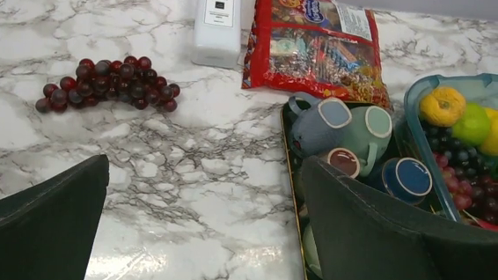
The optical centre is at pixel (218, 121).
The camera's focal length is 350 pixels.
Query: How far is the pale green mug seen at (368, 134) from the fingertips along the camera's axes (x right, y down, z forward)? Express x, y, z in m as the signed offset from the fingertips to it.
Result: [0.213, -0.001, 0.326]
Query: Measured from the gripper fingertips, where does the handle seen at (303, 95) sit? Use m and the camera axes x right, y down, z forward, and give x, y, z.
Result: [0.126, -0.055, 0.339]
